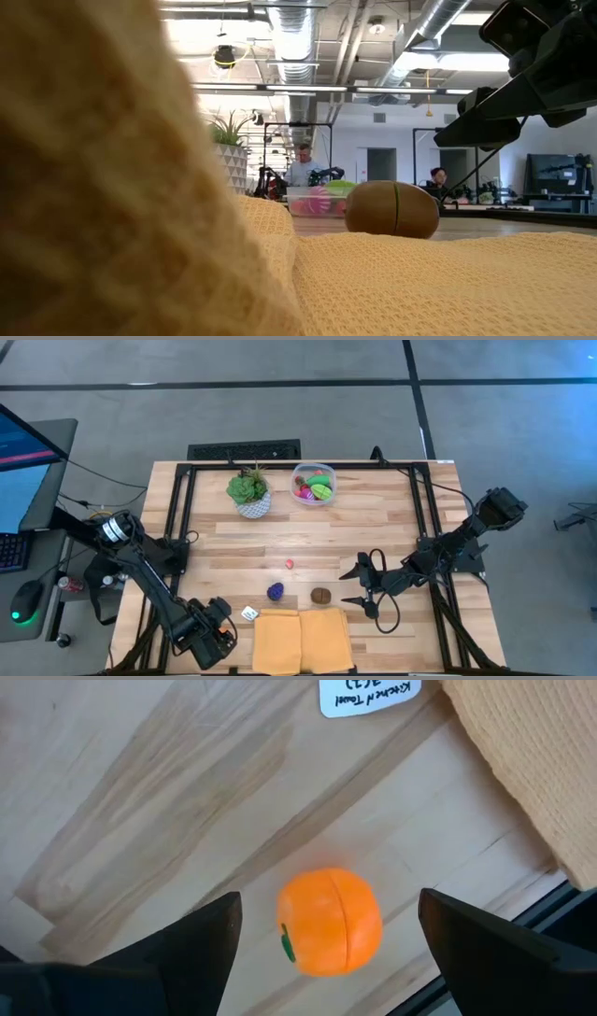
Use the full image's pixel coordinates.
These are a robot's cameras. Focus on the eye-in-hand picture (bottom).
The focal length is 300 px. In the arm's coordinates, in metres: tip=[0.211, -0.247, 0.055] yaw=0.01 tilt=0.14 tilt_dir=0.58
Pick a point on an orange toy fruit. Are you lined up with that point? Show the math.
Orange toy fruit: at (328, 922)
Spot straight below the gripper: (312, 867)
Error right in the image ≈ 0.004 m
Error up in the image ≈ -0.017 m
Image right, in the arm's axes = (cos(yaw), sin(yaw)) = (cos(0.01), sin(0.01)) = (1.000, 0.010)
Image up, in the arm's axes = (-sin(yaw), cos(yaw)) = (-0.010, 1.000)
Move = error right × image right + error up × image up = 0.004 × (1.000, 0.010) + (-0.017) × (-0.010, 1.000) = (0.004, -0.017) m
Target = tip + move = (0.211, -0.247) + (0.004, -0.017) = (0.215, -0.264) m
Length of the move = √(0.004² + (-0.017)²) = 0.017 m
Lined up (within 0.02 m)? 0.017 < 0.02, so yes
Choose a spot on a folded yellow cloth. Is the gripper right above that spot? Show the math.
Folded yellow cloth: at (526, 769)
Spot straight below the gripper: (312, 867)
Error right in the image ≈ 0.109 m
Error up in the image ≈ 0.047 m
Image right, in the arm's axes = (cos(yaw), sin(yaw)) = (cos(0.01), sin(0.01)) = (1.000, 0.010)
Image up, in the arm's axes = (-sin(yaw), cos(yaw)) = (-0.010, 1.000)
Move = error right × image right + error up × image up = 0.109 × (1.000, 0.010) + 0.047 × (-0.010, 1.000) = (0.109, 0.048) m
Target = tip + move = (0.211, -0.247) + (0.109, 0.048) = (0.320, -0.199) m
Length of the move = √(0.109² + 0.048²) = 0.119 m
Lined up (within 0.02 m)? 0.119 ≥ 0.02, so no
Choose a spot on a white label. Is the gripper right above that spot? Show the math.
White label: at (369, 695)
Spot straight below the gripper: (312, 867)
Error right in the image ≈ 0.032 m
Error up in the image ≈ 0.083 m
Image right, in the arm's axes = (cos(yaw), sin(yaw)) = (cos(0.01), sin(0.01)) = (1.000, 0.010)
Image up, in the arm's axes = (-sin(yaw), cos(yaw)) = (-0.010, 1.000)
Move = error right × image right + error up × image up = 0.032 × (1.000, 0.010) + 0.083 × (-0.010, 1.000) = (0.031, 0.083) m
Target = tip + move = (0.211, -0.247) + (0.031, 0.083) = (0.242, -0.164) m
Length of the move = √(0.031² + 0.083²) = 0.089 m
Lined up (within 0.02 m)? 0.089 ≥ 0.02, so no
